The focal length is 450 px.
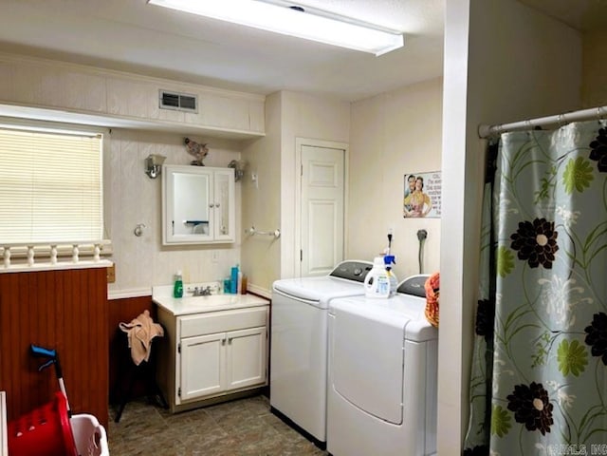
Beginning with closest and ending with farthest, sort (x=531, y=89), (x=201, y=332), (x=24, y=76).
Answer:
(x=531, y=89) → (x=24, y=76) → (x=201, y=332)

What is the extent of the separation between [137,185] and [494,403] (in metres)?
2.99

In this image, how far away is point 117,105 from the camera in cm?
317

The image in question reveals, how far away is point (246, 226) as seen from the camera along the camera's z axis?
13.4 feet

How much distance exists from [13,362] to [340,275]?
7.39 feet

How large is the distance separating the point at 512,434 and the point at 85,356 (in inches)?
99.8

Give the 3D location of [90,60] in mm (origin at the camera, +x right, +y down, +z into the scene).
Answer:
(-1364, -1073, 2914)

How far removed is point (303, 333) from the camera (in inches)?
120

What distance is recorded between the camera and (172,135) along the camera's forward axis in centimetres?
379

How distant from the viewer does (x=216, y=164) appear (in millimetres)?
4012

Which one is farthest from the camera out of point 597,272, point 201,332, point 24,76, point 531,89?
point 201,332

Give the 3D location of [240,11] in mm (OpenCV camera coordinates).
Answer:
(-300, -1028, 2166)

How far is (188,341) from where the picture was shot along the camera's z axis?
10.9ft

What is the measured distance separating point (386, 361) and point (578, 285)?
106cm

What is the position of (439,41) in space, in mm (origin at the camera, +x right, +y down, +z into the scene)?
(759, -1040, 2537)

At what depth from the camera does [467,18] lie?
5.95 ft

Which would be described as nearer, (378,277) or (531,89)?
(531,89)

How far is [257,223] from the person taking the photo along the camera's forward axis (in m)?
3.91

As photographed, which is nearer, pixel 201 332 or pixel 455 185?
pixel 455 185

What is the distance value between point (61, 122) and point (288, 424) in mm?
2734

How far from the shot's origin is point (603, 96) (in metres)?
2.19

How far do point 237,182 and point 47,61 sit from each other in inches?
67.7

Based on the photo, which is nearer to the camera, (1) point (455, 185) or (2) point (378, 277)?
(1) point (455, 185)
